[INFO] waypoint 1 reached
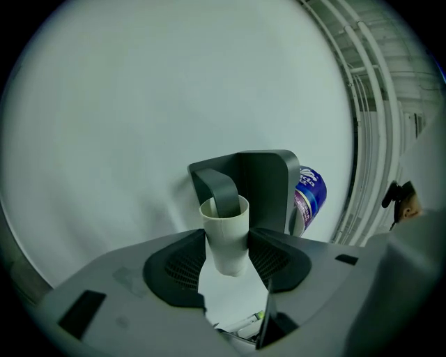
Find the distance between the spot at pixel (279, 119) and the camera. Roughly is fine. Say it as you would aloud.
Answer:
Seven inches
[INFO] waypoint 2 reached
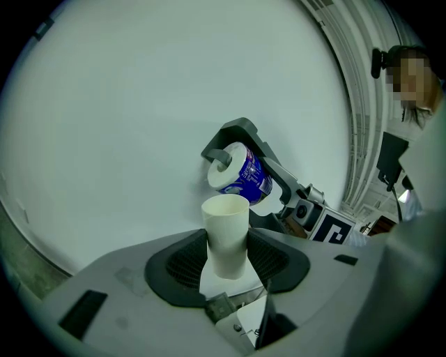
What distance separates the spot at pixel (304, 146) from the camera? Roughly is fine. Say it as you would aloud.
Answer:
Sixteen inches
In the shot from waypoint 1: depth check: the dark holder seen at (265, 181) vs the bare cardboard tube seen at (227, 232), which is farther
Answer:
The dark holder
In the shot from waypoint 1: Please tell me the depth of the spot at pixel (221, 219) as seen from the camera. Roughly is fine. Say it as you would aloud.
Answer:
Three inches
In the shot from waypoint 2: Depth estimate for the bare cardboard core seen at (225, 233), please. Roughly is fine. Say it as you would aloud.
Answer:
Three inches
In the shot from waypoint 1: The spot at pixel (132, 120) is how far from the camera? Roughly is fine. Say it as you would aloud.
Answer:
Four inches
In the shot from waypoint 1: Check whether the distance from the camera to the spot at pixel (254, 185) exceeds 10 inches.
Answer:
No
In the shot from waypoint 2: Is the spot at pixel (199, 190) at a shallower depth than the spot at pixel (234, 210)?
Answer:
No
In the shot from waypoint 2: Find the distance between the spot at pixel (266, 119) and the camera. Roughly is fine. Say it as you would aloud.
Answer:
Eleven inches
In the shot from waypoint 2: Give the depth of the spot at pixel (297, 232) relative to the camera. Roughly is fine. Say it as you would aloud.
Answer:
Five inches
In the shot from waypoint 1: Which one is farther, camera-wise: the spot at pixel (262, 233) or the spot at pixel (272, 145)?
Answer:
The spot at pixel (272, 145)
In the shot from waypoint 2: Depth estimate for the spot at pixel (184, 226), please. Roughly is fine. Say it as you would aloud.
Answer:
Eleven inches
